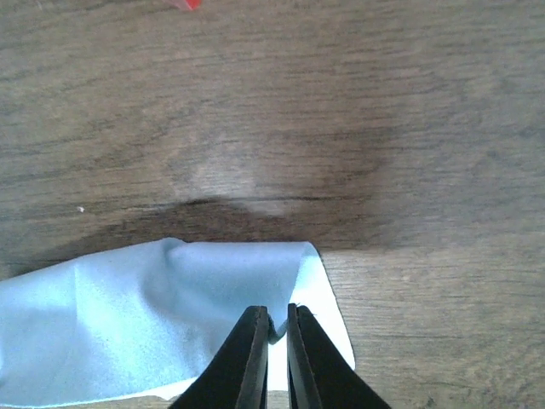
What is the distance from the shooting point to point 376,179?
104 millimetres

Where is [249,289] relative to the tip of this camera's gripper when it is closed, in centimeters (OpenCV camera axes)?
(-0.8, -0.8, 1.0)

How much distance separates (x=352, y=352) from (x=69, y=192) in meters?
0.125

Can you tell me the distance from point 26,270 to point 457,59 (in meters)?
0.178

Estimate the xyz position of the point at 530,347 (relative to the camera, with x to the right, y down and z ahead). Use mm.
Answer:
(93, 51, 118)

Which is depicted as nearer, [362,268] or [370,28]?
[370,28]

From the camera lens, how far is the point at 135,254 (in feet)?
0.381

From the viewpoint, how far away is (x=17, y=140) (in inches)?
4.67

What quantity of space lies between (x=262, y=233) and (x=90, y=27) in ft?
0.275

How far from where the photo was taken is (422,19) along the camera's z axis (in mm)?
86

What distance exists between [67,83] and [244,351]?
0.331 ft

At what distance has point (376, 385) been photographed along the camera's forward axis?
136 millimetres

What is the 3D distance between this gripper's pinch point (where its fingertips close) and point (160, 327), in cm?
3.4

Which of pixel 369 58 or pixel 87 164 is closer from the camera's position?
pixel 369 58

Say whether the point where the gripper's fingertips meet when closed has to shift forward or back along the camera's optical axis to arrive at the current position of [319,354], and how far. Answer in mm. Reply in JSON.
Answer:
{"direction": "back", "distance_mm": 30}

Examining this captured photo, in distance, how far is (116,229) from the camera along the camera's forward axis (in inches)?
4.99

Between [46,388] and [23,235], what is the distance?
62 millimetres

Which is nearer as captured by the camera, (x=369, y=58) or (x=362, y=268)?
(x=369, y=58)

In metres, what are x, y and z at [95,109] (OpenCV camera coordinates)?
(-0.058, -0.032, 0.109)

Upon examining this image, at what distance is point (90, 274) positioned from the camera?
11.4 centimetres

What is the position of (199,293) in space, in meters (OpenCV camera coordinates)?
(-0.023, 0.029, 0.107)

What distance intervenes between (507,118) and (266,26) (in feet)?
0.235

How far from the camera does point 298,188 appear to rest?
0.357 feet

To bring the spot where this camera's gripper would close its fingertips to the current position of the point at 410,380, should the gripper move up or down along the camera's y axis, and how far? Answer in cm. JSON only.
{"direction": "down", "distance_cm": 3.6}

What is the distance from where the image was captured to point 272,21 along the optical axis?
0.300ft
